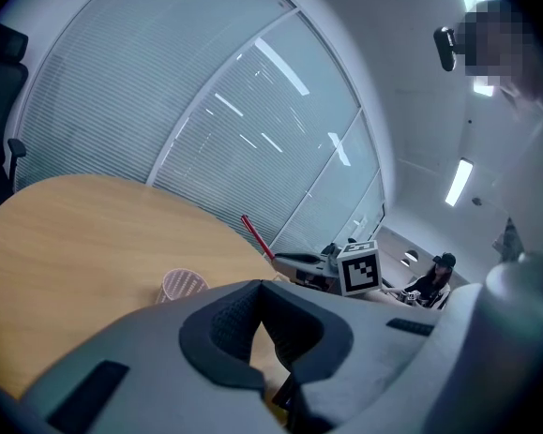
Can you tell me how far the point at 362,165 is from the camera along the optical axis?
5.111 ft

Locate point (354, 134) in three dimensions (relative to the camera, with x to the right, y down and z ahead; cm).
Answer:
(88.6, -85.3, 125.2)

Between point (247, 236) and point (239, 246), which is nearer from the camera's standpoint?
point (239, 246)

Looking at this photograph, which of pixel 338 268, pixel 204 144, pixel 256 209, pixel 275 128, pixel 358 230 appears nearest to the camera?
pixel 338 268

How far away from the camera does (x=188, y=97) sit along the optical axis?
0.53 m

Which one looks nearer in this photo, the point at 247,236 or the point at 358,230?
the point at 247,236

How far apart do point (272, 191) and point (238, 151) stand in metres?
0.40

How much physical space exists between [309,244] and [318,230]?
0.20 meters

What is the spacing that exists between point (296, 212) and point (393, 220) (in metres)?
3.31

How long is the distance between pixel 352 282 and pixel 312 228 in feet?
4.66

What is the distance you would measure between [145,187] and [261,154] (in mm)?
720

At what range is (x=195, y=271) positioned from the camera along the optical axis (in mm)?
369

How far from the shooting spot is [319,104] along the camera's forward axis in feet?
3.01

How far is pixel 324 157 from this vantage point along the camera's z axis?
1189 millimetres

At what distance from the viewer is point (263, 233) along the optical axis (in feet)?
4.07

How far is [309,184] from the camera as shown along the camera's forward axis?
4.086 feet

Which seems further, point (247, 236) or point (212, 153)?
point (247, 236)

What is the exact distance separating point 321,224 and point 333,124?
3.487 feet

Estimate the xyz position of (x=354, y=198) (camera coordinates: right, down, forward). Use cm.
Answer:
(111.0, -24.6, 176.8)

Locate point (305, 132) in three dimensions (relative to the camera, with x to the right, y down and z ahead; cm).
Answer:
(26.7, -64.5, 98.1)

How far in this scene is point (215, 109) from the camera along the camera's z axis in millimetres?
632

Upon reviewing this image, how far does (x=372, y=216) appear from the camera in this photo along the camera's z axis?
2.51m

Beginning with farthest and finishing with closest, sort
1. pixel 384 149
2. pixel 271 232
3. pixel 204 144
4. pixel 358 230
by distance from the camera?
pixel 358 230, pixel 384 149, pixel 271 232, pixel 204 144
